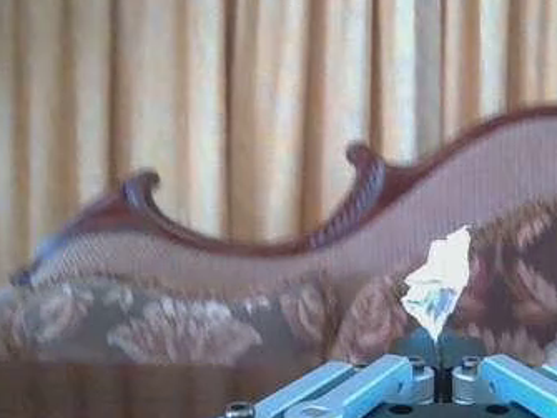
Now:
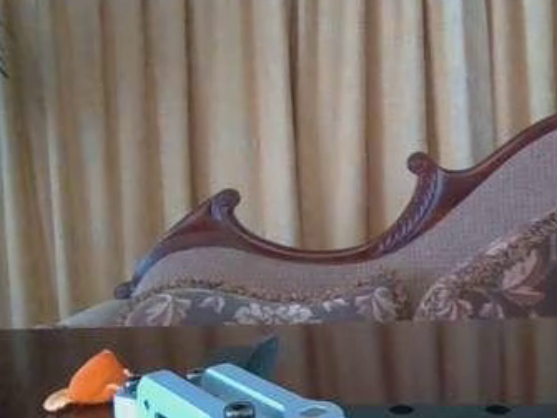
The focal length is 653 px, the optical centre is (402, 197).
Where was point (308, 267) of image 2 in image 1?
[231, 260]
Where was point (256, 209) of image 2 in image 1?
[181, 192]
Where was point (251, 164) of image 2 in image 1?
[178, 143]
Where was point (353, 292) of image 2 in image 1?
[278, 291]
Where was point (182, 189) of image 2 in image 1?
[99, 165]
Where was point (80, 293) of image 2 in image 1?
out of view
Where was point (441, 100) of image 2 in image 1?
[387, 87]
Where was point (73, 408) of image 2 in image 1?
out of view
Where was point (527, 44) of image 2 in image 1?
[481, 34]
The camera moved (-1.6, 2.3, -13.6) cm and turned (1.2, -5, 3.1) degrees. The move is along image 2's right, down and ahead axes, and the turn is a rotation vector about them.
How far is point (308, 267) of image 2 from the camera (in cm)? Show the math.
Match in image 1: (231, 260)
Lens distortion: small
Without the rotation = (231, 260) rotated by (-1.2, 5, -3.1) degrees = (294, 280)
Shift in x = 294 - 308 = -14 px
Pixels from centre = 294 - 402 = -108 px
Depth = (focal length · move right - pixels from centre · move ahead) / shift = (653 · (-1.6) - (-108) · (-13.6)) / (-14) = (-1044.8 - 1468.8) / (-14) = -2513.6 / (-14) = 179.5 cm
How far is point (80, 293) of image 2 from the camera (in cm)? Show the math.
Match in image 1: out of view, so can't triangulate
Depth by eye ≈ 245.5 cm
